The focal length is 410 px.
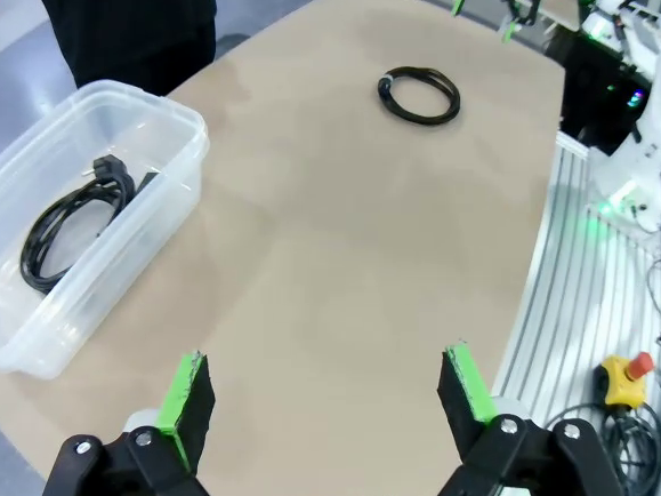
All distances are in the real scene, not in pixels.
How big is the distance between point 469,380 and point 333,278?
1.136ft

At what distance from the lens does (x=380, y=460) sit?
14.08 inches

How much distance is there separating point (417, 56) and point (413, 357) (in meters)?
0.595

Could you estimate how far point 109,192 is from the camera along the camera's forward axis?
450 mm

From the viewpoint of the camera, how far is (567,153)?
0.889 metres

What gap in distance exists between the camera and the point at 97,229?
1.452 feet

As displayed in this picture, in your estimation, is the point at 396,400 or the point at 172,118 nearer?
the point at 396,400

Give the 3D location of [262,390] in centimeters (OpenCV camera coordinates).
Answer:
(-6.6, 13.8, 38.2)

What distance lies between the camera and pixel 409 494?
34.2 centimetres

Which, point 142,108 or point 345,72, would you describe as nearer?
point 142,108

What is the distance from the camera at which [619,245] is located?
0.752 m

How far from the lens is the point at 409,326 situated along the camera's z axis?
43.8cm

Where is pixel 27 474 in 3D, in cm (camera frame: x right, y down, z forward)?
(-98.2, 73.1, 93.5)

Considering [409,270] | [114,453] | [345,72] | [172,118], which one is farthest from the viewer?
[345,72]

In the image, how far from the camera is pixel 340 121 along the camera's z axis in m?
0.603

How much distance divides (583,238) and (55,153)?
0.926 m

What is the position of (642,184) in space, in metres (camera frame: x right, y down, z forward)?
(0.687, -0.143, 0.723)

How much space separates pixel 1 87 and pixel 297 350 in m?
2.780

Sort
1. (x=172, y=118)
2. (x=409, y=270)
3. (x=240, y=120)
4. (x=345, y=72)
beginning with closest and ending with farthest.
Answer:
(x=172, y=118)
(x=409, y=270)
(x=240, y=120)
(x=345, y=72)

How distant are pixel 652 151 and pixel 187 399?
94.3 cm

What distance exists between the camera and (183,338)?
39.8cm

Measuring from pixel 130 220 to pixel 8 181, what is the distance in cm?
20.6

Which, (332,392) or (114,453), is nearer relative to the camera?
(114,453)
